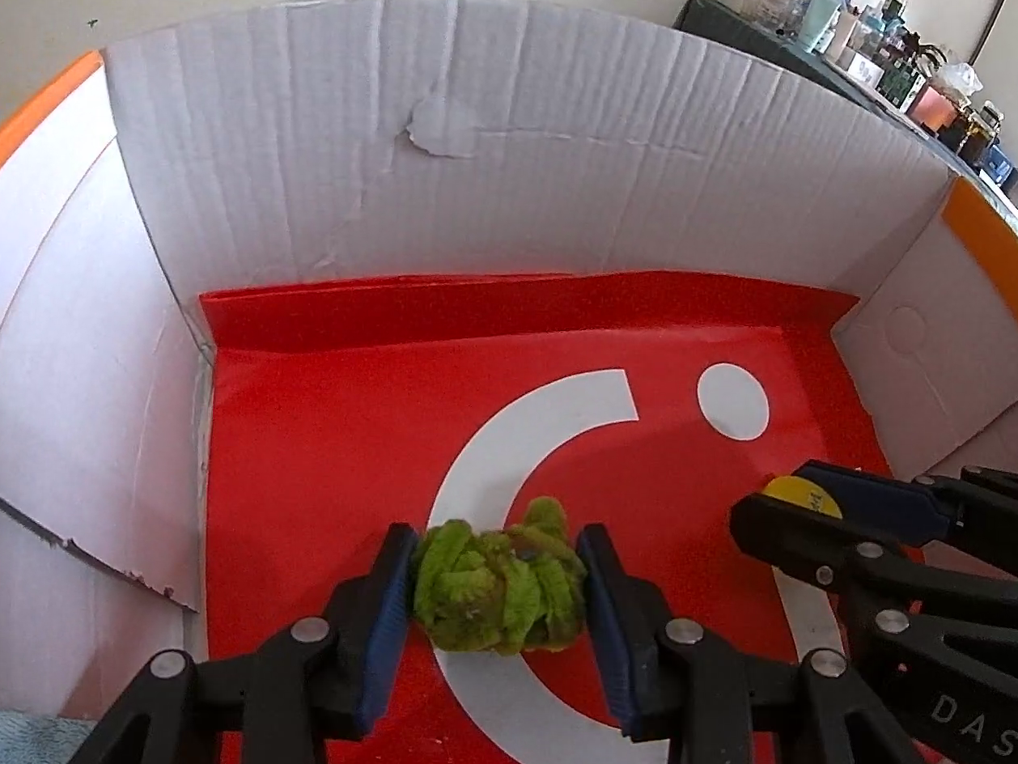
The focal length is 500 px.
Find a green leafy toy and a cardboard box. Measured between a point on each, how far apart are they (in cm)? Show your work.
Green leafy toy: at (495, 590), depth ≈ 9.4 cm
Cardboard box: at (306, 184), depth ≈ 10.5 cm
Difference in the image plane ≈ 10.2 cm
Depth difference = 10.5 − 9.4 = 1.1 cm
Distance = √(difference in the image plane² + depth difference²) = √(10.2² + 1.1²) = 10.3 cm
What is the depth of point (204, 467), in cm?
12.4
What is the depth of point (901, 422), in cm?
16.3
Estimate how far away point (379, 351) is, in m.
0.15
